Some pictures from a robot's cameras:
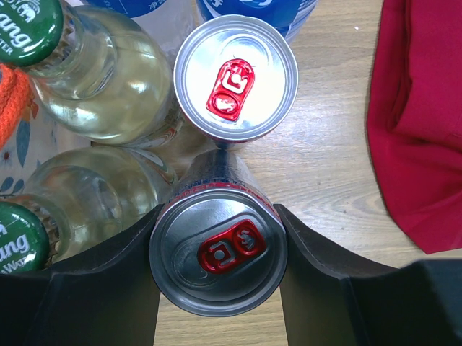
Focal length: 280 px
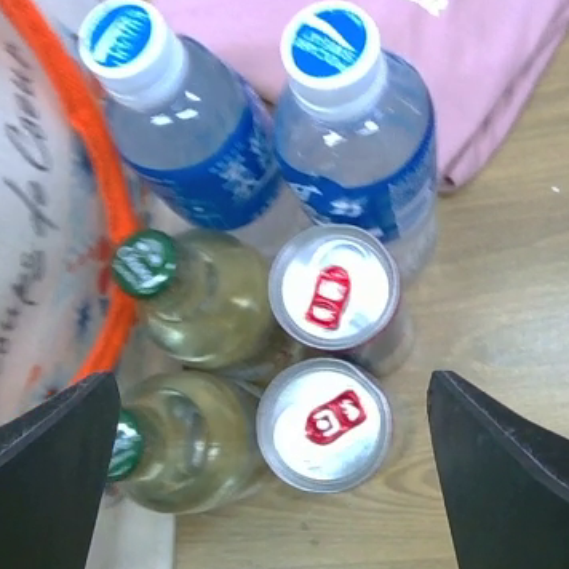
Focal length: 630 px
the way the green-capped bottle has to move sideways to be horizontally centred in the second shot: right.
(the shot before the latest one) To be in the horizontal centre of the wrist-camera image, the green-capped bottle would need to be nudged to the right.
